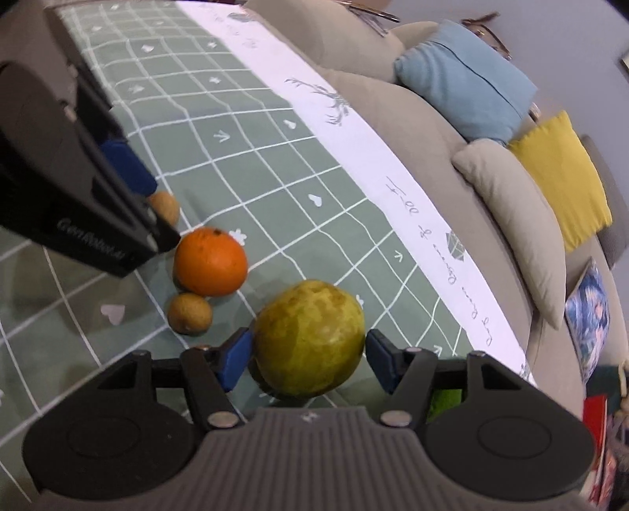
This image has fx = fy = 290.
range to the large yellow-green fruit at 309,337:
0.142m
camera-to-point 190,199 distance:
0.198m
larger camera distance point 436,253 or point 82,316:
point 436,253
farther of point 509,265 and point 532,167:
point 532,167
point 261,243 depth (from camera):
0.215m
